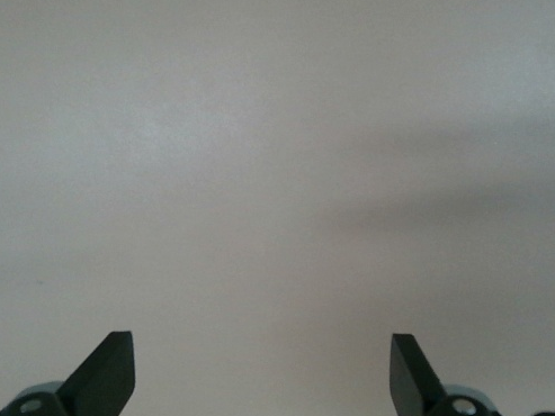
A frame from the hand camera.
**How far into the scene is the spot at [239, 128], counting from the camera? Round it.**
about 0.54 metres

**Who is nearer to the camera, the spot at [401, 19] or the spot at [175, 272]?**
the spot at [401, 19]

**Estimate the distance that separates the spot at [166, 190] and the spot at [175, 272]. Round it.**
about 0.11 metres

**What's the distance to the spot at [166, 190] from the camera position? Round it.**
about 0.56 metres

**Distance of the spot at [401, 19] relative to the spot at [379, 105]? Round it.**
about 0.10 metres

**Estimate the true distance between the spot at [513, 313] and the spot at [65, 223]. Round it.**
about 0.59 metres

**please estimate depth for the spot at [65, 223]
Round it.**
about 0.58 metres

